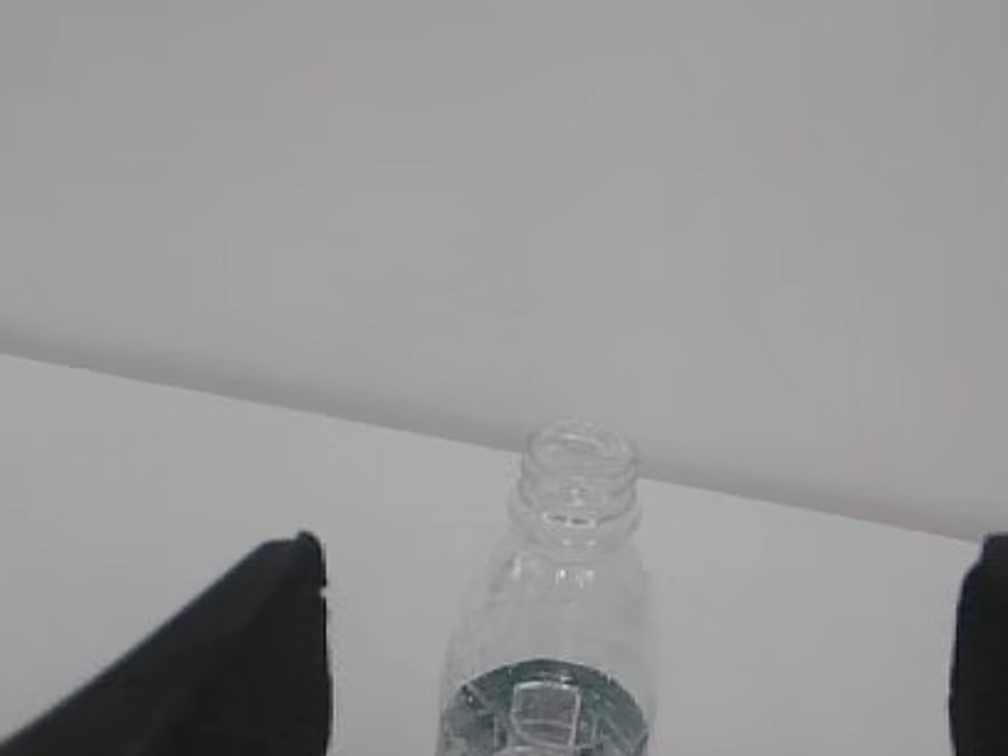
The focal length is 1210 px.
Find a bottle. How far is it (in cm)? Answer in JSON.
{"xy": [547, 700], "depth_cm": 30.5}
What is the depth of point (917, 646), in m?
0.517
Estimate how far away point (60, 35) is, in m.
0.579
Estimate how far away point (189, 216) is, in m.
0.611
